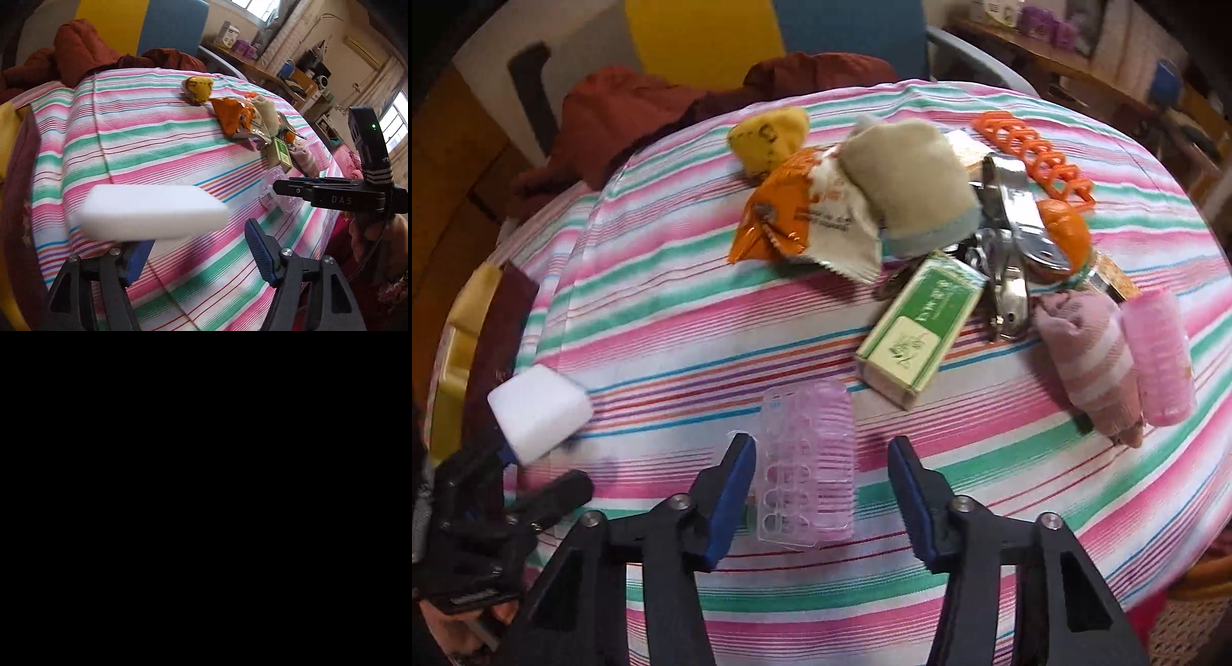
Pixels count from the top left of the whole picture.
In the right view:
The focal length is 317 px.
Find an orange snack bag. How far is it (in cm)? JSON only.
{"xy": [791, 215], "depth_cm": 14.6}
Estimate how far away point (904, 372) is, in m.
0.121
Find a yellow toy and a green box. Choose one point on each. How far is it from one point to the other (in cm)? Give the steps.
Yellow toy: pixel (771, 136), depth ≈ 18.3 cm
Green box: pixel (920, 328), depth ≈ 12.8 cm
Gap in the image plane ≈ 16.5 cm
Depth gap = 18.3 - 12.8 = 5.5 cm
Distance = sqrt(gap in the image plane^2 + depth gap^2) = sqrt(16.5^2 + 5.5^2) = 17.4 cm
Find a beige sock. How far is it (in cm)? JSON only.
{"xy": [909, 190], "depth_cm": 12.8}
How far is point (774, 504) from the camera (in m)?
0.112
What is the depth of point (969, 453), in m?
0.131
